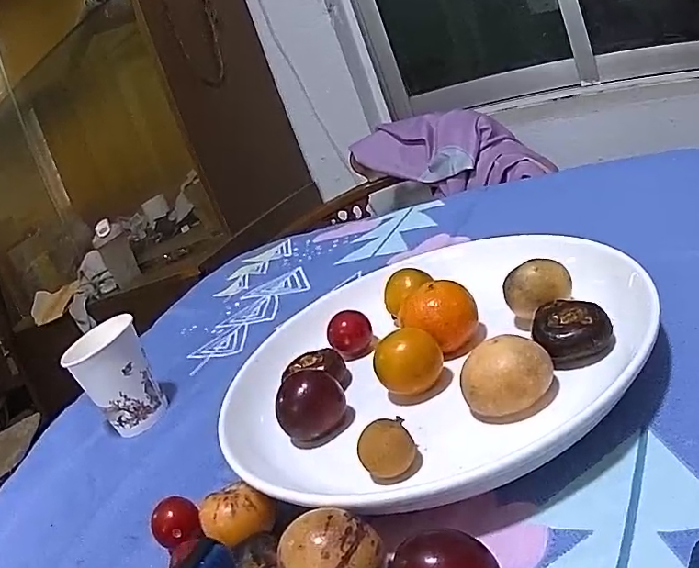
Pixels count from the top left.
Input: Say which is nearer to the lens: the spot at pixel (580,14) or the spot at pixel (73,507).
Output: the spot at pixel (73,507)
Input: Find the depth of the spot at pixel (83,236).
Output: 169 cm
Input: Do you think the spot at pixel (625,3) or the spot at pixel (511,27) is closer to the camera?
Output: the spot at pixel (625,3)
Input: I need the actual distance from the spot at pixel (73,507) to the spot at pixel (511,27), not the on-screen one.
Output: 147 cm
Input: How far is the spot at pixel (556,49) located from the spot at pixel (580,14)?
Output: 13 cm
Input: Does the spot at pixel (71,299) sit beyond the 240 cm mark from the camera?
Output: no
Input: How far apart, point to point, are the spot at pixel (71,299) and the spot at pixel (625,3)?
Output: 170 cm
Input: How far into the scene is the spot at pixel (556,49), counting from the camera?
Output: 135 cm
